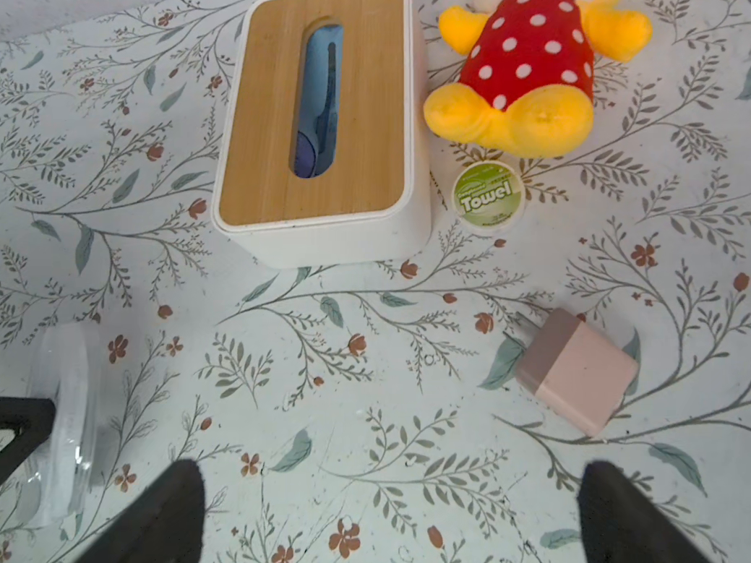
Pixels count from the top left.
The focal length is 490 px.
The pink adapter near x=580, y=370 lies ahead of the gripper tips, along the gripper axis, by 0.120 m.
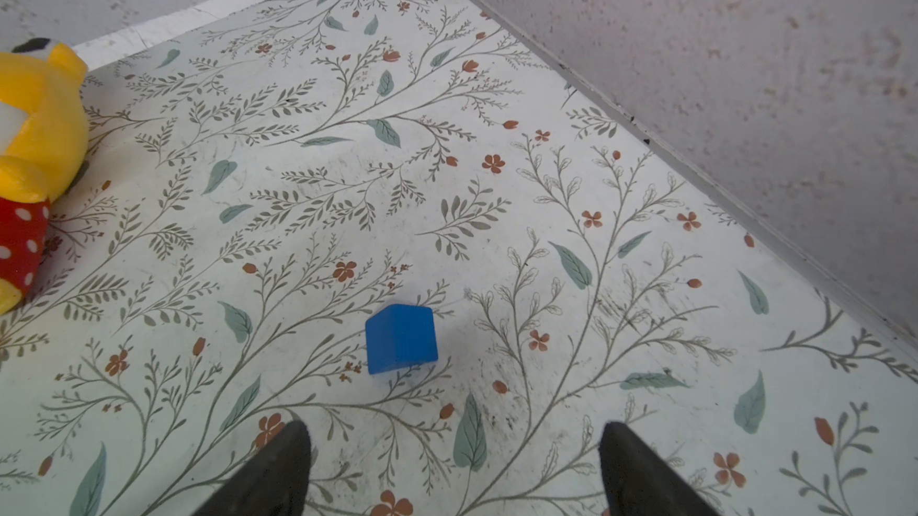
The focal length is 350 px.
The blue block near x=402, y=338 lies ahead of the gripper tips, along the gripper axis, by 0.085 m.
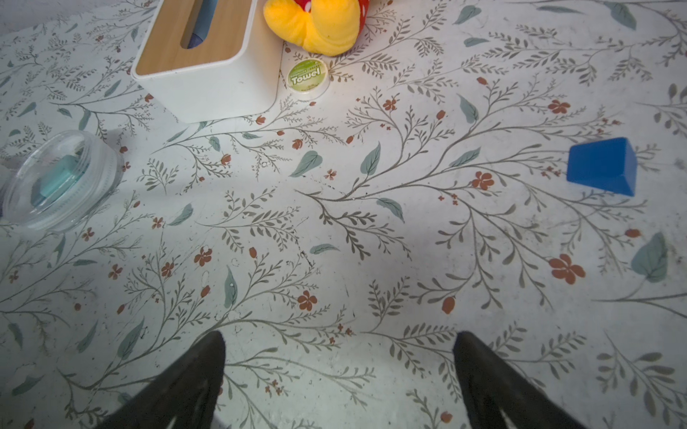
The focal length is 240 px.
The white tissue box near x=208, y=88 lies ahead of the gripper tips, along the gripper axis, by 0.194 m.
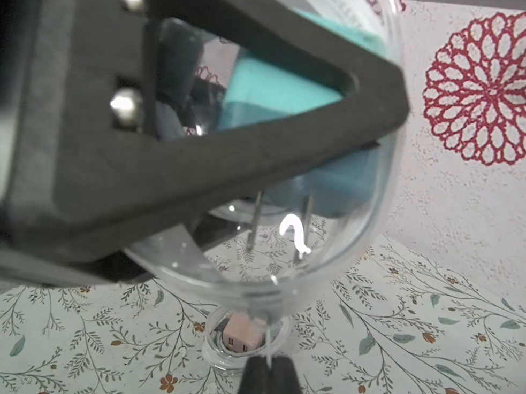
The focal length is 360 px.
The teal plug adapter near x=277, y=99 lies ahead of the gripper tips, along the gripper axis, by 0.016 m.
